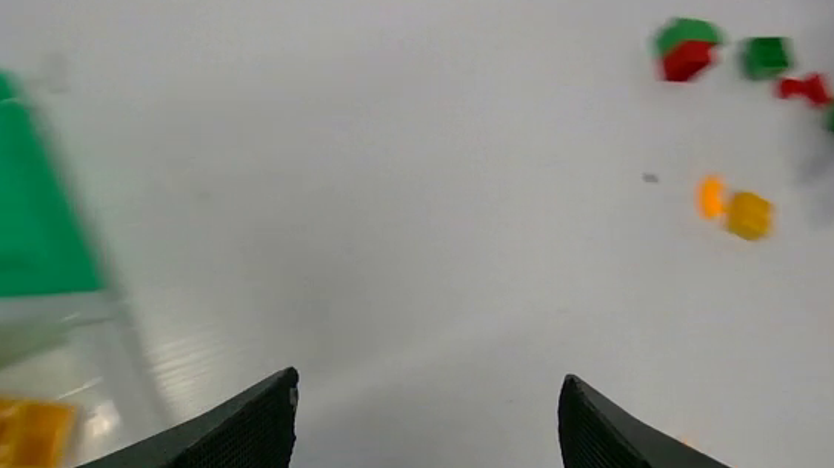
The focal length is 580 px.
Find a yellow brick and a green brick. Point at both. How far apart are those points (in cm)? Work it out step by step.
Yellow brick: at (751, 214), depth ~ 48.3 cm
Green brick: at (679, 30), depth ~ 47.5 cm
Difference across the image ~ 16.3 cm
Depth difference = 48.3 - 47.5 = 0.8 cm
Total distance = sqrt(difference across the image**2 + depth difference**2) = sqrt(16.3**2 + 0.8**2) = 16.3 cm
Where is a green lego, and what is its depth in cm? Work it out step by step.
Location: (765, 55)
Edges: (766, 37), (766, 77)
Apparent size = 77 - 37 = 40 px
Real size ~ 3.7 cm
Depth = focal length * real size / apparent size = 580 * 3.7 / 40 = 53.6 cm
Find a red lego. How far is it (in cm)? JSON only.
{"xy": [692, 55], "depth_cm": 47.3}
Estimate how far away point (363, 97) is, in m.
0.393
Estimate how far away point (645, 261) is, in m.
0.456
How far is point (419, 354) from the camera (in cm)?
37.6
